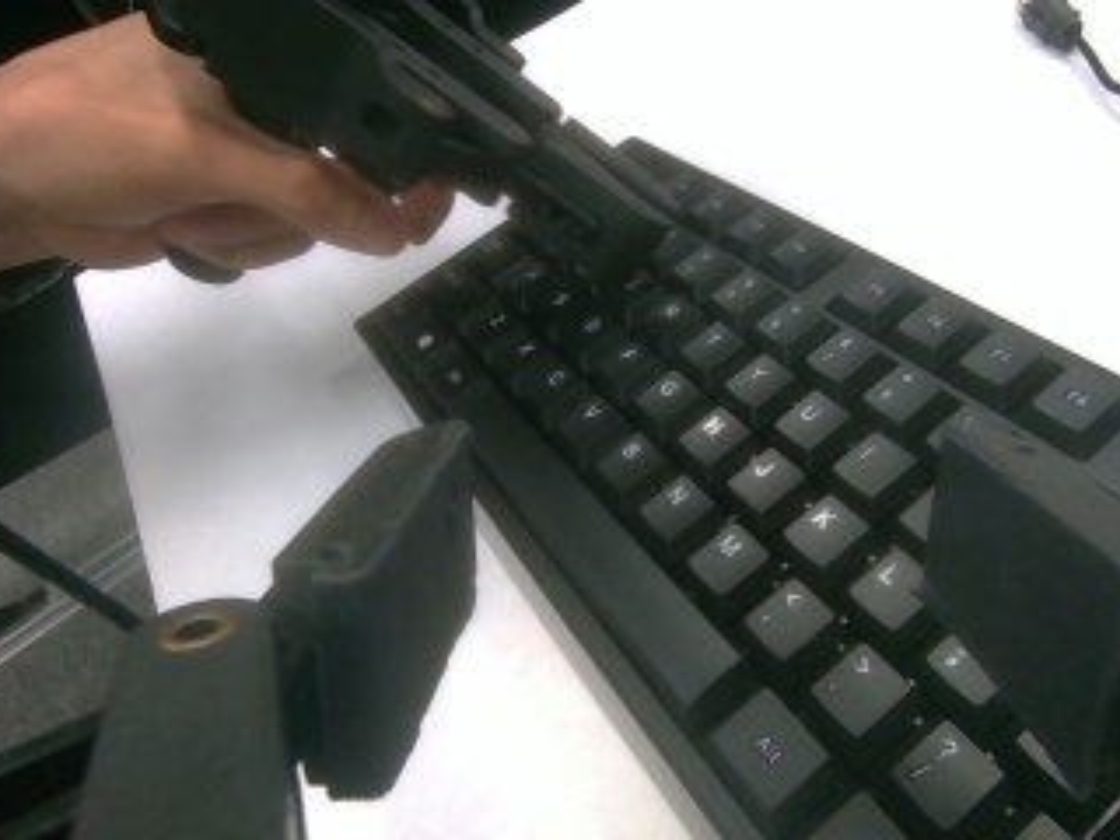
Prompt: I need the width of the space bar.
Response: 1.7 centimetres.

